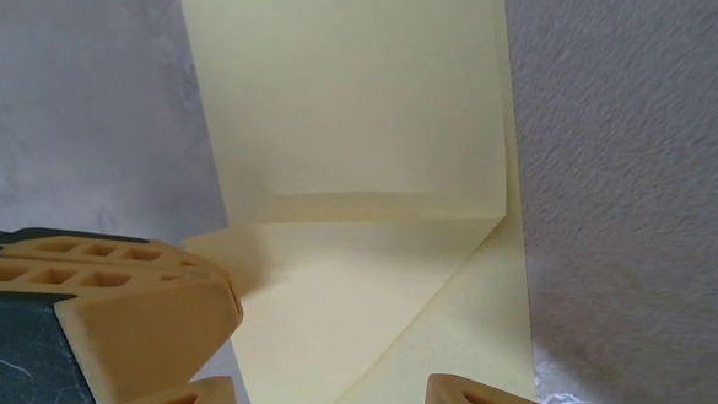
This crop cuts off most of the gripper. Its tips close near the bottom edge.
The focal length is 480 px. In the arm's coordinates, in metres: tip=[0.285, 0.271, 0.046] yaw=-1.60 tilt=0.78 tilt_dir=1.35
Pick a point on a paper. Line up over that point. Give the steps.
Paper: at (349, 48)
Where the gripper would land: (431, 330)
Error right in the picture ~ -0.025 m
Error up in the picture ~ 0.064 m
Picture right, in the arm's axes = (cos(yaw), sin(yaw)) = (cos(-1.60), sin(-1.60)) = (-0.029, -1.000)
Picture up, in the arm's axes = (-sin(yaw), cos(yaw)) = (1.000, -0.029)
Move = error right * picture right + error up * picture up = -0.025 * (-0.029, -1.000) + 0.064 * (1.000, -0.029) = (0.065, 0.023) m
Goal = tip + move = (0.285, 0.271) + (0.065, 0.023) = (0.350, 0.294) m
Distance to move = sqrt(0.065**2 + 0.023**2) = 0.069 m
Lined up to begin with (within 0.02 m)? 0.069 >= 0.02, so no
